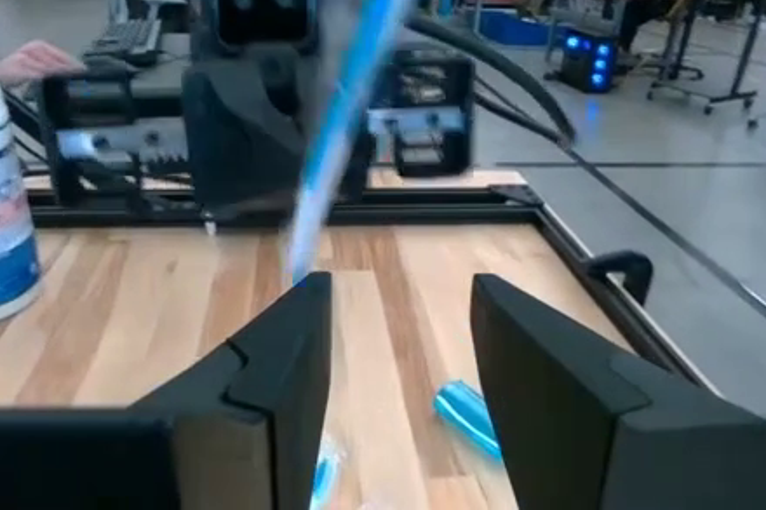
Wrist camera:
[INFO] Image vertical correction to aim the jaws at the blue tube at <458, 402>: down
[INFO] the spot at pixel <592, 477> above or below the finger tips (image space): below
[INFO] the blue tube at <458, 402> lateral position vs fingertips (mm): right by 74
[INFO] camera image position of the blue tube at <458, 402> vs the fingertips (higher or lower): lower
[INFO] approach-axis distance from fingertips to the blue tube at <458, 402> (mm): 256
